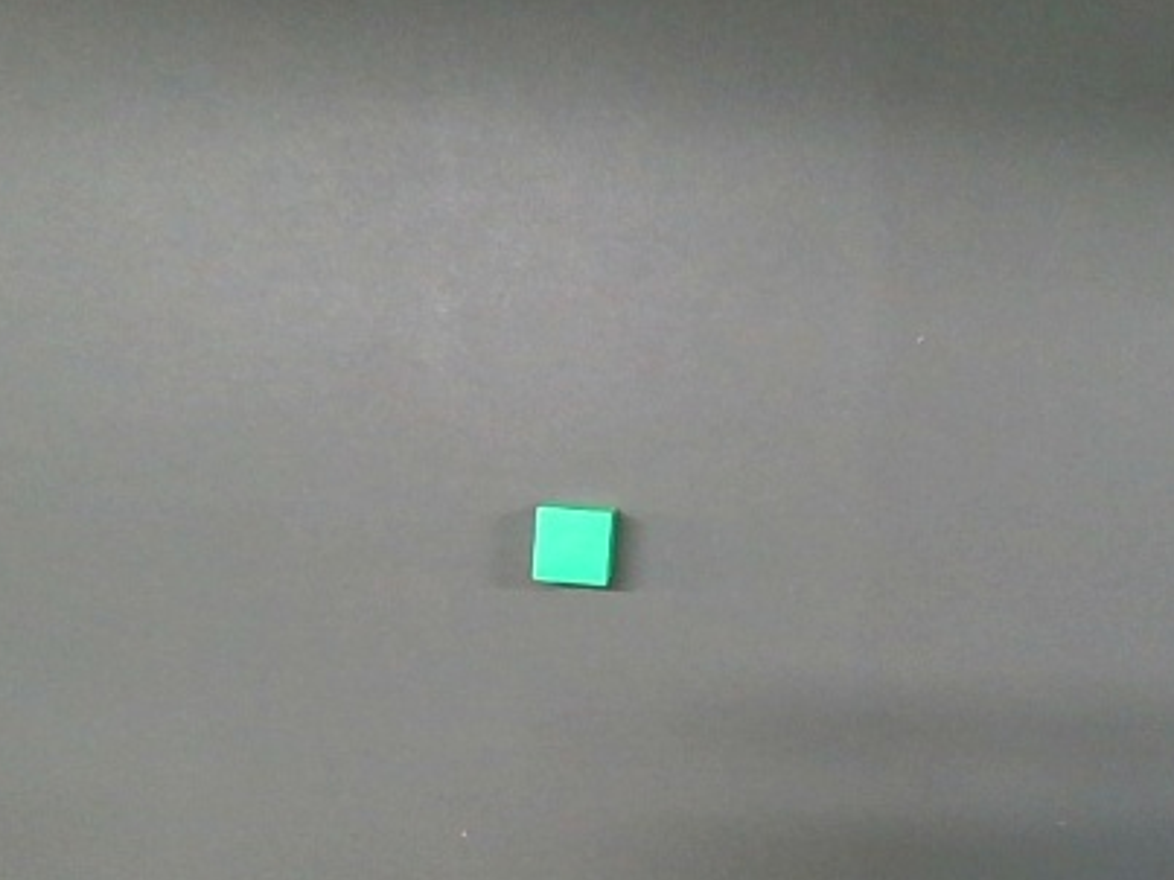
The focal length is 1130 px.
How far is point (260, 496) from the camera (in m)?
0.57
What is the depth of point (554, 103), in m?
0.54
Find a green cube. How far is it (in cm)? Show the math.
Location: (572, 555)
Opposite edges: (533, 542), (612, 549)
Span in pixels = sqrt((612 - 533)**2 + (549 - 542)**2) = 79 px
Actual span ~ 3.7 cm
Depth = focal length * actual span / span in pixels = 1130 * 3.7 / 79 = 52.9 cm
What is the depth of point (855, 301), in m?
0.55
